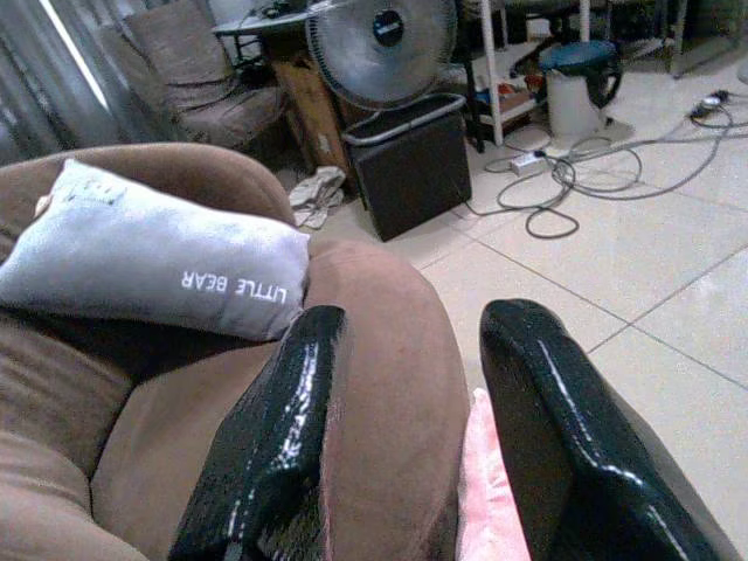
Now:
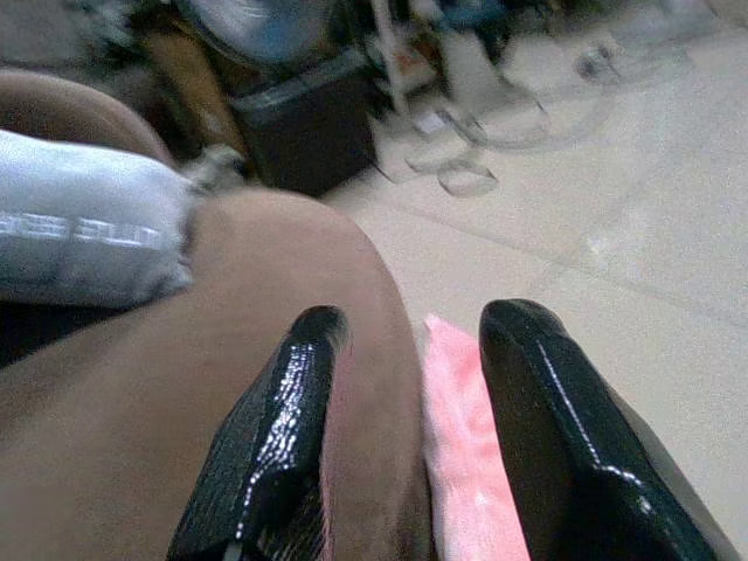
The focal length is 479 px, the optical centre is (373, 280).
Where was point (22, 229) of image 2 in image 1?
[202, 285]
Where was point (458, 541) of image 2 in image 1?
[467, 560]
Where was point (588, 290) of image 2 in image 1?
[646, 355]
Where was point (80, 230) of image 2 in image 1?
[236, 287]
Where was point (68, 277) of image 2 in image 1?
[225, 318]
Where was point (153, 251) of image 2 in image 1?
[283, 306]
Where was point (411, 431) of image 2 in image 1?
[448, 475]
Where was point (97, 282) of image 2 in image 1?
[244, 323]
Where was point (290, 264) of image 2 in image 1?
[378, 326]
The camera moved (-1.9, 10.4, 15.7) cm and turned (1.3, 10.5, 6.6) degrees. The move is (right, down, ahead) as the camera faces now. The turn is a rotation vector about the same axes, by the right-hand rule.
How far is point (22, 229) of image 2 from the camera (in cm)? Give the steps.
Same point in image 1: (202, 285)
Lens distortion: small
With the camera's turn undone = (202, 285) rotated by (-1.3, -10.5, -6.6) degrees = (97, 324)
Disparity in y = 324 − 229 = 95 px
Pixels from centre = 324 − 280 = 44 px
Depth = (focal length × move down − pixels from centre × move ahead) / disparity = (479 × 10.4 − 44 × 15.7) / 95 = (4981.6 − 690.8) / 95 = 4290.8 / 95 = 45.2 cm
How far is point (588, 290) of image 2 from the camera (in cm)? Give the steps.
Same point in image 1: (646, 355)
Lens distortion: small
With the camera's turn undone = (646, 355) rotated by (-1.3, -10.5, -6.6) degrees = (547, 335)
Disparity in y = 335 − 290 = 45 px
Pixels from centre = 335 − 280 = 55 px
Depth = (focal length × move down − pixels from centre × move ahead) / disparity = (479 × 10.4 − 55 × 15.7) / 45 = (4981.6 − 863.5) / 45 = 4118.1 / 45 = 91.5 cm
